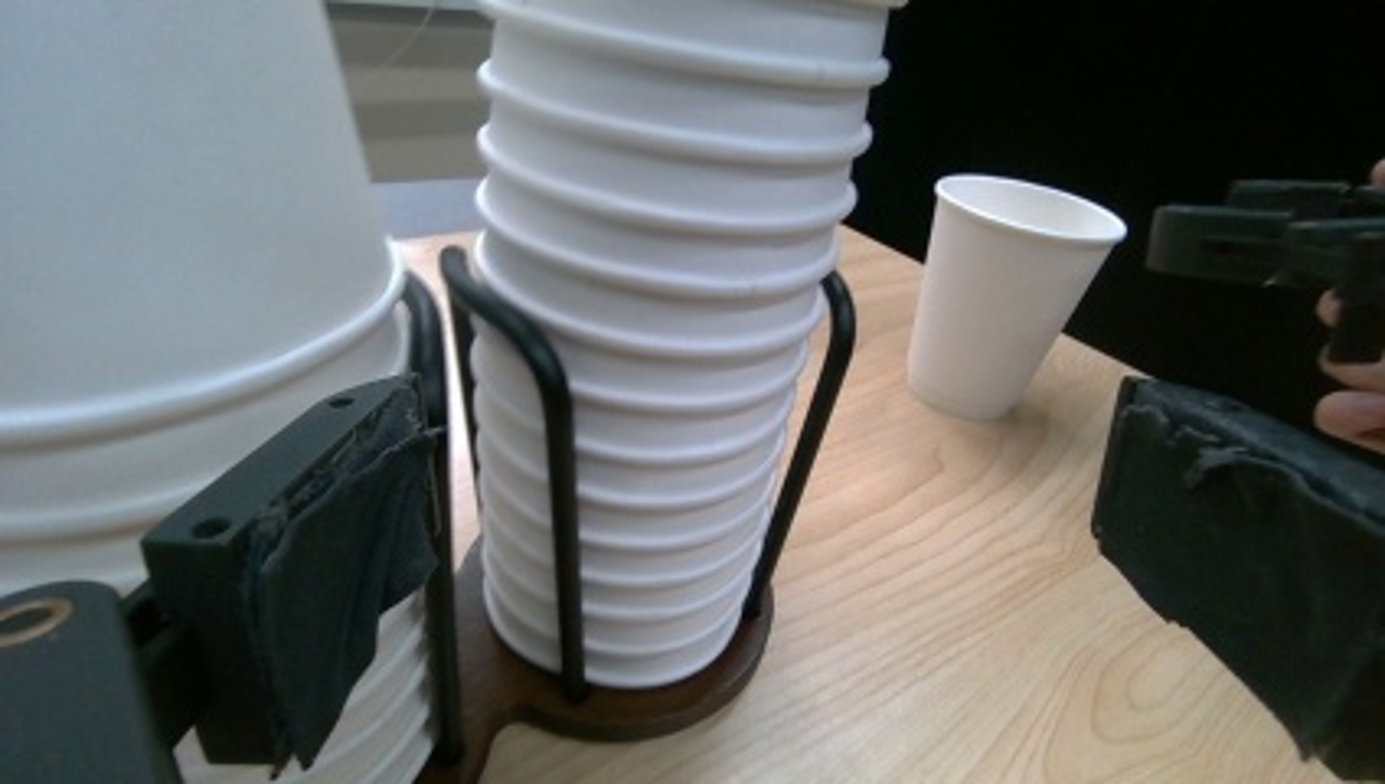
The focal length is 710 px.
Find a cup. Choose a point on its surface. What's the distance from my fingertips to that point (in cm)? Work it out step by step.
Where the fingertips would meet: pixel (752, 439), depth ≈ 11.4 cm
Cup: pixel (1020, 240), depth ≈ 31.6 cm
Forward = object depth − fingertip depth = 31.6 − 11.4 = 20.2 cm
Right of the fingertips ≈ 13.7 cm
Down from the fingertips ≈ -7.5 cm
Total distance = √(forward² + right² + down²) = √(20.2² + 13.7² + (-7.5)²) = 25.5 cm
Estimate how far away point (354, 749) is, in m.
0.152
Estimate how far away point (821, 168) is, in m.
0.140
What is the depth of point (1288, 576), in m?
0.068
